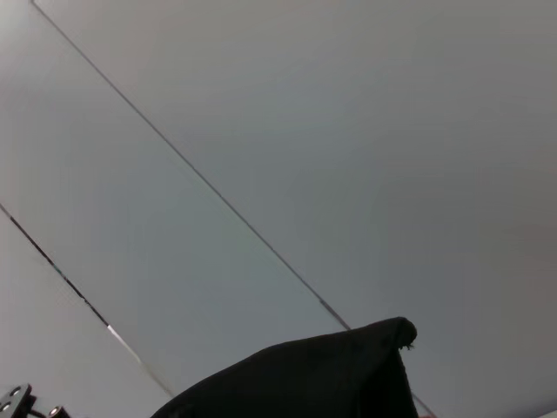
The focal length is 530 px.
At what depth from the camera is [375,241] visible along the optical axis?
20.75 inches

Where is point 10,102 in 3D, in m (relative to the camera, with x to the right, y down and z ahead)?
(-0.374, -0.148, 0.728)

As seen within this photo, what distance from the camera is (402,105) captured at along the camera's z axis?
462 millimetres

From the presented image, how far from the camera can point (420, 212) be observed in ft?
1.611

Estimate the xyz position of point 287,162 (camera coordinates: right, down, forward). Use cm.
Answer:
(0.3, -4.9, 54.3)

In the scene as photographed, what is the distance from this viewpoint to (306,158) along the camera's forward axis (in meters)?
0.529

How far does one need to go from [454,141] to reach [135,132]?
374mm

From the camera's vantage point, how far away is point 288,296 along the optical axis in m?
0.612

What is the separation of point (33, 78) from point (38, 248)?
0.957 ft

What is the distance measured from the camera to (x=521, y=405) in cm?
51.6

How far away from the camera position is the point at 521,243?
45.6 cm

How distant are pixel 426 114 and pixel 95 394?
64.4 cm

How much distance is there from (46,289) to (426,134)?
65.3cm

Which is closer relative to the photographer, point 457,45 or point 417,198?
point 457,45

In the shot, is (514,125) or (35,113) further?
(35,113)

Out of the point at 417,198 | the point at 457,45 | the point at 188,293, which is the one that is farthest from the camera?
the point at 188,293

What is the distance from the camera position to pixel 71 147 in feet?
2.304

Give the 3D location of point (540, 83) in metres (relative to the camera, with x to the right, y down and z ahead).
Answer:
(0.195, -0.097, 0.404)

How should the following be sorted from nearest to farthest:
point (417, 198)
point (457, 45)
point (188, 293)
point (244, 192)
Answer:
point (457, 45) → point (417, 198) → point (244, 192) → point (188, 293)

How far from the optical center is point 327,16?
0.466m

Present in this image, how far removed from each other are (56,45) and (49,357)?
45.3 cm

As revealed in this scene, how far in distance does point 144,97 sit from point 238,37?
15.0cm
